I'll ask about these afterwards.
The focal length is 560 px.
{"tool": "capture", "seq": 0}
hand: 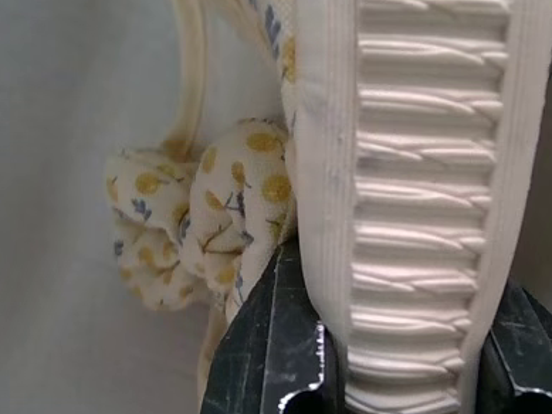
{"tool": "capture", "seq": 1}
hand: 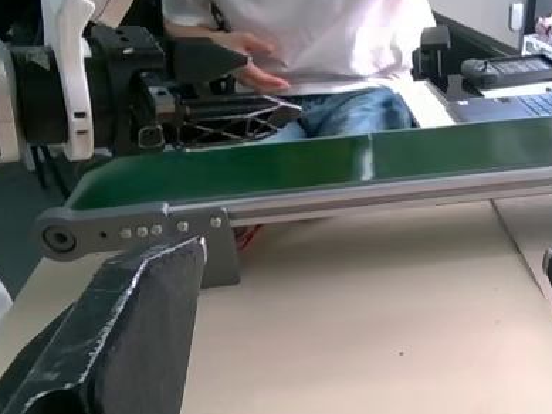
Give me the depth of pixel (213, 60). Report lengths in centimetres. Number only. 34.3
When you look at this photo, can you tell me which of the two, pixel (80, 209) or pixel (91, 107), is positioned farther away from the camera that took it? pixel (80, 209)
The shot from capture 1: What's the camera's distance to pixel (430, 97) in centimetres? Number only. 102.6
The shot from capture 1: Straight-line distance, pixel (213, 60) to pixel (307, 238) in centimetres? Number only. 15.7
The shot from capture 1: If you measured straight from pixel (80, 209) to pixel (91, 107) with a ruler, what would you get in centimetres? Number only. 8.1
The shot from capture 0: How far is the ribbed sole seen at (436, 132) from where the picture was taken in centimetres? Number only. 5.8
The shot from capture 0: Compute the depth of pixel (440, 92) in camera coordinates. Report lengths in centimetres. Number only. 5.8
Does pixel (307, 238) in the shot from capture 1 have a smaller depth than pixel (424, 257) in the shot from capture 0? Nope
